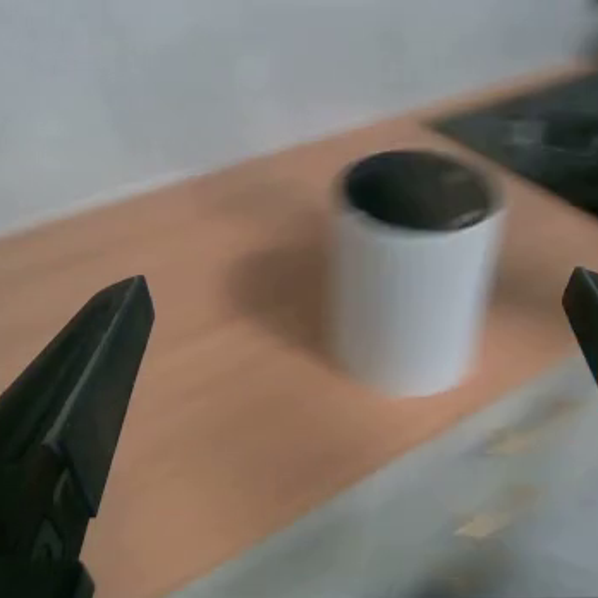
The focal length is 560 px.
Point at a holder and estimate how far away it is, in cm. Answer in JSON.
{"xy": [409, 262], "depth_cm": 43.3}
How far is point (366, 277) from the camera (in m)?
0.462
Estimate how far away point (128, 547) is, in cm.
44.2
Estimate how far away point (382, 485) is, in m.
0.558
